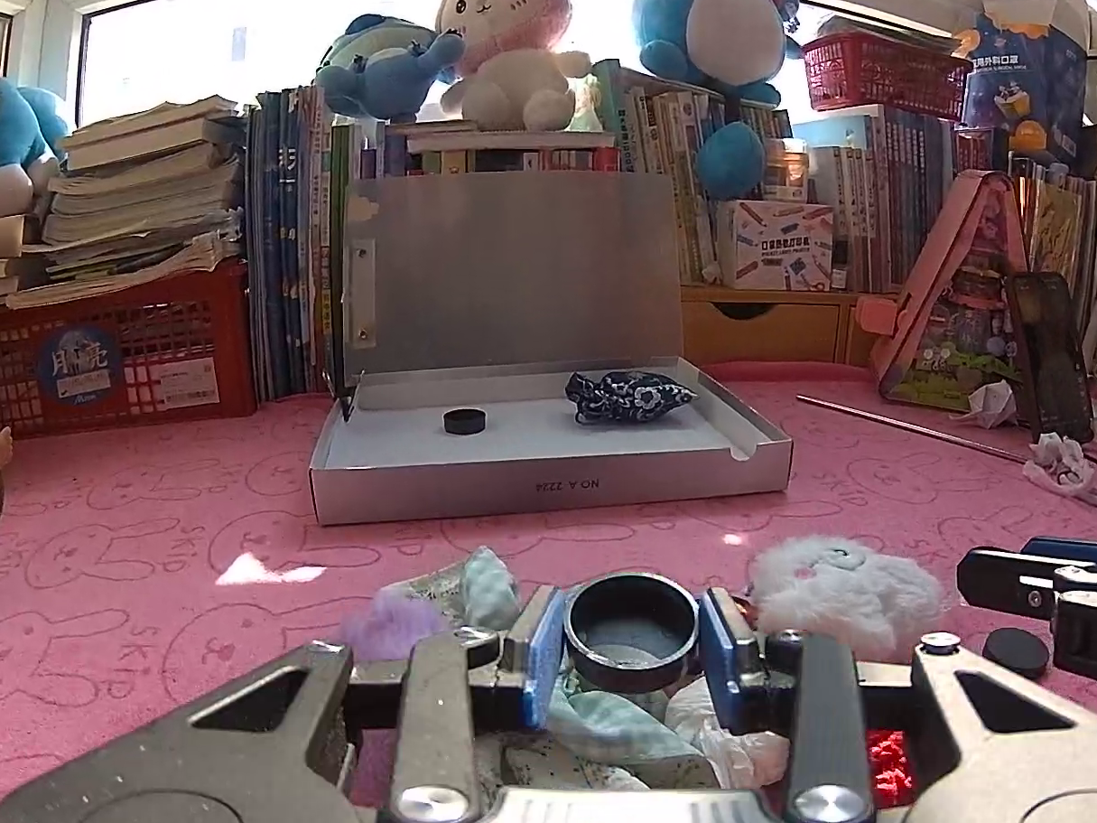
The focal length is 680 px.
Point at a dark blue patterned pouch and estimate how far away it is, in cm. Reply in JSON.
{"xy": [629, 397], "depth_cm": 53.9}
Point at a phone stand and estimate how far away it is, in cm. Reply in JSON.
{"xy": [1049, 357], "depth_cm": 54.3}
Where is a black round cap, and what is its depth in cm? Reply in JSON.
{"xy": [631, 630], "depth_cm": 15.8}
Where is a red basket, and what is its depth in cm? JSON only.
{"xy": [92, 357], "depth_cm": 48.8}
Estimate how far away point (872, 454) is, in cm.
51.7
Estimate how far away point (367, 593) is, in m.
0.31
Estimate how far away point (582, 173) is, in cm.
61.9
